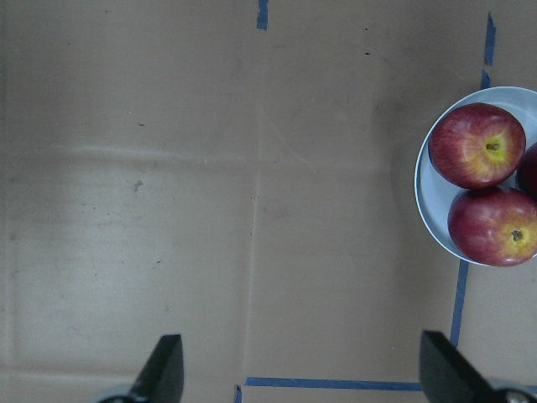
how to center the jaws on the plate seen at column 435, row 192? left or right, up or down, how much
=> right 15.8 centimetres; up 4.2 centimetres
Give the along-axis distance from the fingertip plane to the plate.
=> 25.4 centimetres
